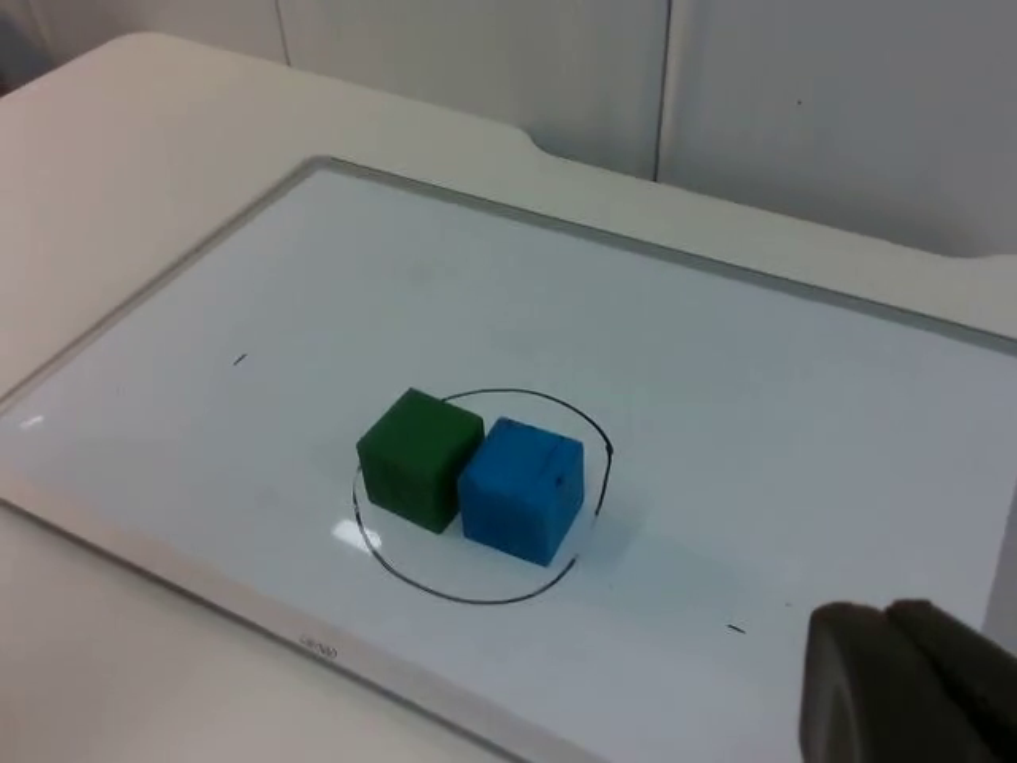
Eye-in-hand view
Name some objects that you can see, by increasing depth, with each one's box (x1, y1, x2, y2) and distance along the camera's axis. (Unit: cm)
- blue cube: [458, 418, 585, 566]; 47.2 cm
- green cube: [356, 389, 485, 533]; 49.1 cm
- whiteboard: [0, 162, 1017, 763]; 55.3 cm

